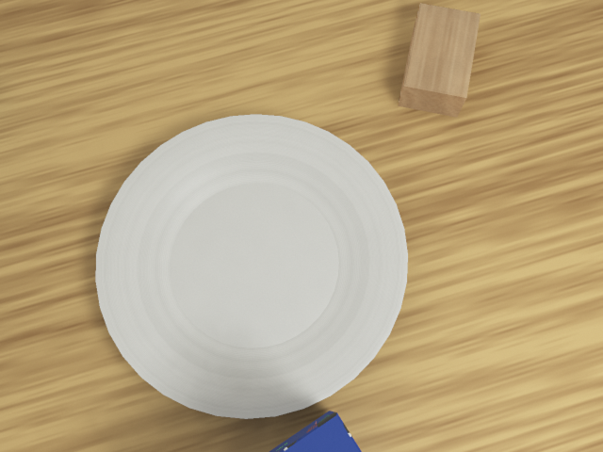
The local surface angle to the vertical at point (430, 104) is 0 deg.
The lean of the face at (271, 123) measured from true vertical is 61 deg.
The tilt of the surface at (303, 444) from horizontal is 1 deg.
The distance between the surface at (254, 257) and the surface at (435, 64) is 182 millimeters.
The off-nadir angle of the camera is 17 deg.
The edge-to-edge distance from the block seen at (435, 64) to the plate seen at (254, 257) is 56 millimeters.
